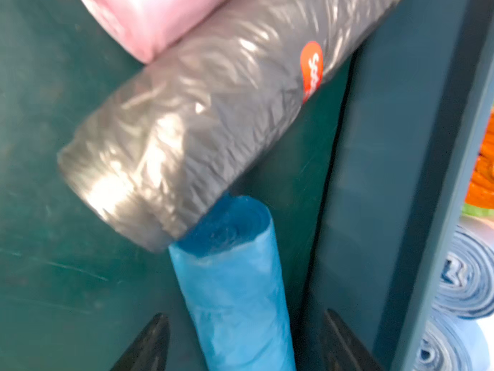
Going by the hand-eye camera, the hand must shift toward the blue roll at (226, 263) up.
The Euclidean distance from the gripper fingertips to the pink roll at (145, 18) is 104 millimeters.
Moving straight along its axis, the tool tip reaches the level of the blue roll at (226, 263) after 5 millimeters.
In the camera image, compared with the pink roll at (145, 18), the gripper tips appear lower.
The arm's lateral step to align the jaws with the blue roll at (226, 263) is 7 millimeters left.
